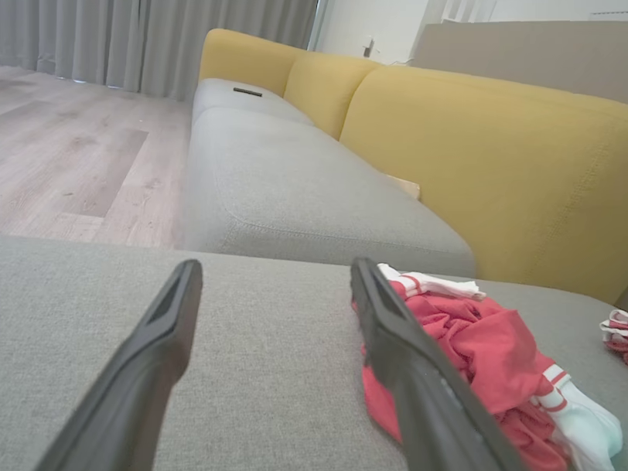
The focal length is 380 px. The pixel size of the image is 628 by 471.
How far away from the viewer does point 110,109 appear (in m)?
2.43

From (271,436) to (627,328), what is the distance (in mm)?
433

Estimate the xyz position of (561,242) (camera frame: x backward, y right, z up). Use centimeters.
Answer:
(-75.3, 46.4, -1.3)

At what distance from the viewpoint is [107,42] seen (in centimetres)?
302.4

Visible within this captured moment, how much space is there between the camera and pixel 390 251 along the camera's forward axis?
71.7cm

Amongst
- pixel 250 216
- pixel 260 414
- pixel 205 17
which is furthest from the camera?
pixel 205 17

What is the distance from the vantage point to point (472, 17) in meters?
1.77

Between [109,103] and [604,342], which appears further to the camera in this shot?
[109,103]

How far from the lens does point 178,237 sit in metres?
1.16

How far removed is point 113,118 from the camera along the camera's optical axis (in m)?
2.23

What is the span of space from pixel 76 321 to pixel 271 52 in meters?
2.73

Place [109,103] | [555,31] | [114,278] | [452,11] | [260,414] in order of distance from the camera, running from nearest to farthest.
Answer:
[260,414]
[114,278]
[555,31]
[452,11]
[109,103]

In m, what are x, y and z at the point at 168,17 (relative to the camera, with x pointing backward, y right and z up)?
(-3.083, -1.236, 1.863)

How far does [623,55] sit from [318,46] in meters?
2.64

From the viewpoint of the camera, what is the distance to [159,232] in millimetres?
1164

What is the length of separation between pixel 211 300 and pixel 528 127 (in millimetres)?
770

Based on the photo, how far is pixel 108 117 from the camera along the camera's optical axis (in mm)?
2237

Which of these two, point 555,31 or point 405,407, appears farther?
point 555,31

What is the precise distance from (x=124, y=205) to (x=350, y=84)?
108.1 cm

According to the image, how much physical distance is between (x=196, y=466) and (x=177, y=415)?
34mm

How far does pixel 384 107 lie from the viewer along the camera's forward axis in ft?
4.54

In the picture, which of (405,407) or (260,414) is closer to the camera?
(405,407)

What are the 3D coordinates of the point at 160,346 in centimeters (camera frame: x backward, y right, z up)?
(-7.4, -3.1, -2.3)
